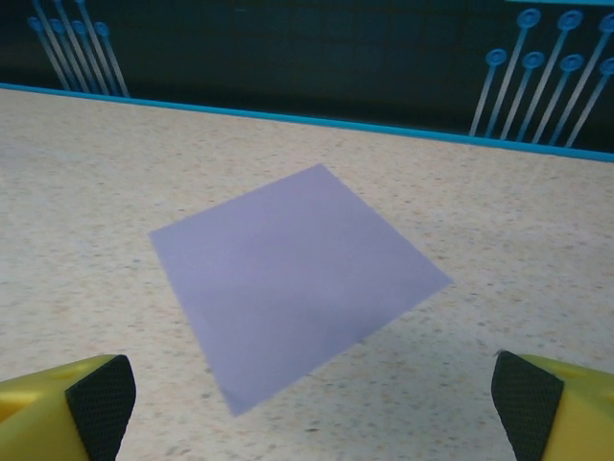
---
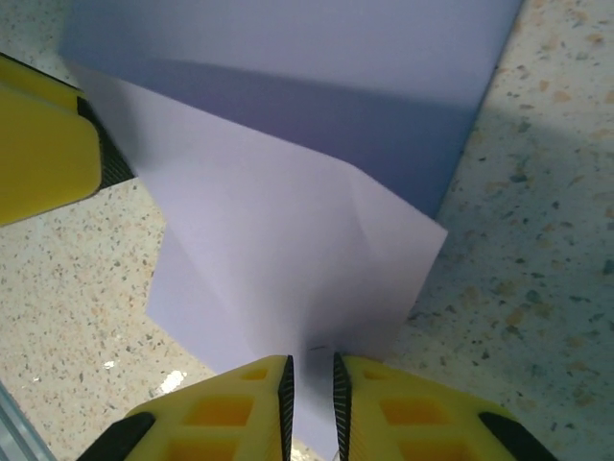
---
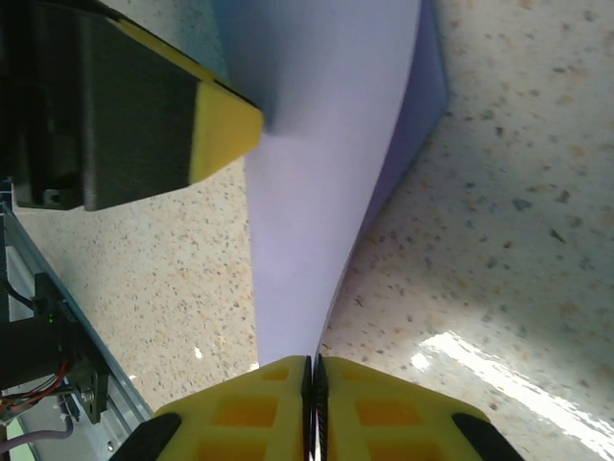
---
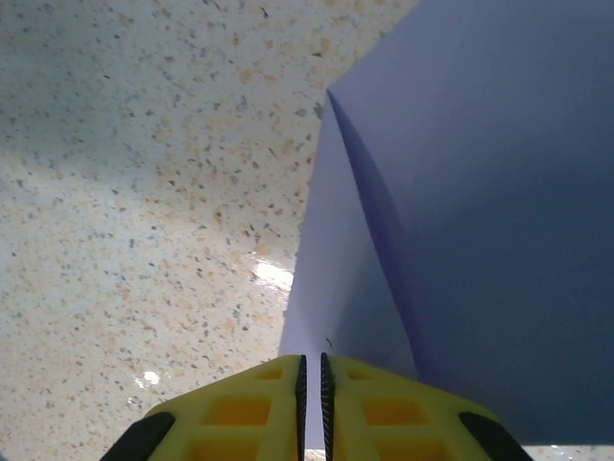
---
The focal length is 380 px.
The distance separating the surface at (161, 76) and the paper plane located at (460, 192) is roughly 4 in.
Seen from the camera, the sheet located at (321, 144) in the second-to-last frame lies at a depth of 6 in.
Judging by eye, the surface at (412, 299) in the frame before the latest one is 5 in from the camera.
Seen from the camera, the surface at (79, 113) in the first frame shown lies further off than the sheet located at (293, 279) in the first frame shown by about 8 in.
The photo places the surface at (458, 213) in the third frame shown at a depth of 4 in.
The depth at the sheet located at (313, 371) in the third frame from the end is 5 in.
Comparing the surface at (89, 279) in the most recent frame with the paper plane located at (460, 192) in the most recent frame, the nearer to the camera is the paper plane located at (460, 192) in the most recent frame.
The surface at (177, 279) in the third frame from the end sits 6 in from the camera.
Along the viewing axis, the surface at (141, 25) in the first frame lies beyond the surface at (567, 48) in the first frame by 4 in.
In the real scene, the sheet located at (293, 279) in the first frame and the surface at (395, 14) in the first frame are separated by 12 in, point to point.
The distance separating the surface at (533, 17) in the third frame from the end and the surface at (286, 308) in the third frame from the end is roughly 4 in.
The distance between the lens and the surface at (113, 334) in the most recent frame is 7 in.
